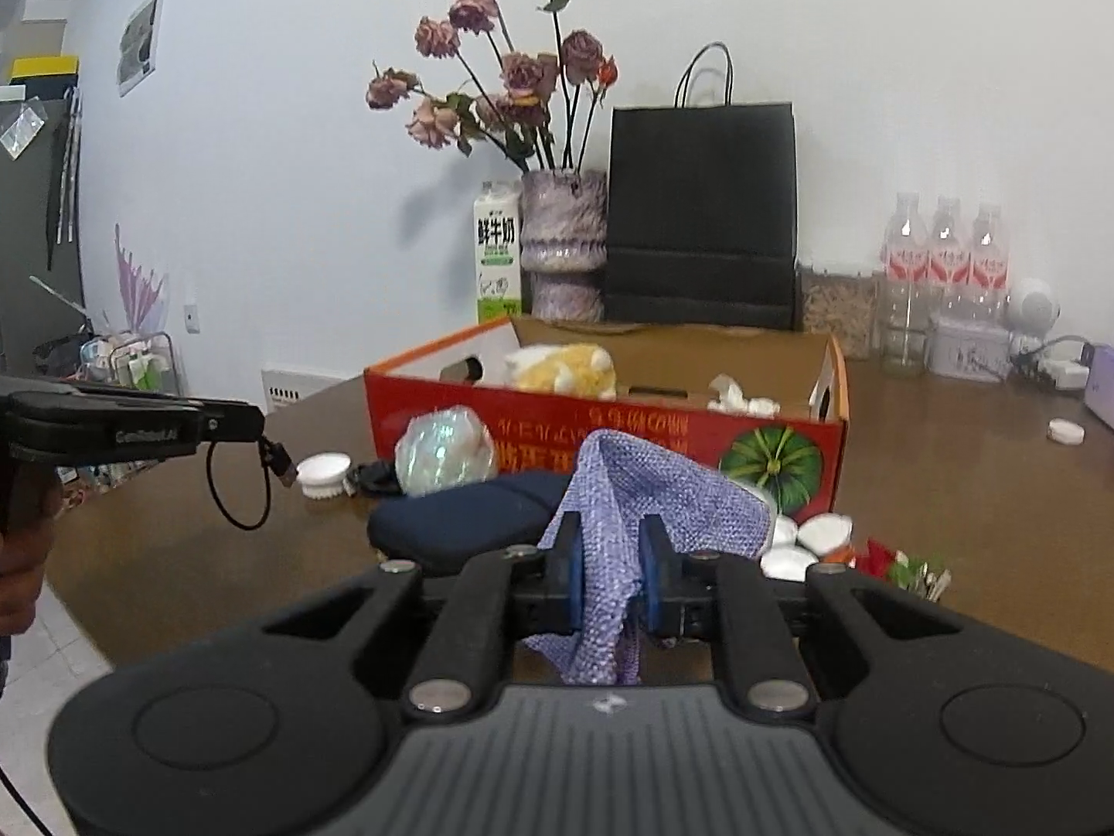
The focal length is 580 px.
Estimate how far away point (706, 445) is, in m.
0.321
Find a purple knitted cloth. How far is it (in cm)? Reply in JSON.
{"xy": [625, 479], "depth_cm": 16.0}
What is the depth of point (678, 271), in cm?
75.1
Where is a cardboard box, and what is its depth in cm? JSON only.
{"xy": [664, 367], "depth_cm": 55.8}
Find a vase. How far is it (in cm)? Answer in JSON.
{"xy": [561, 207], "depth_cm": 77.3}
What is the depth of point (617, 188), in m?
0.753
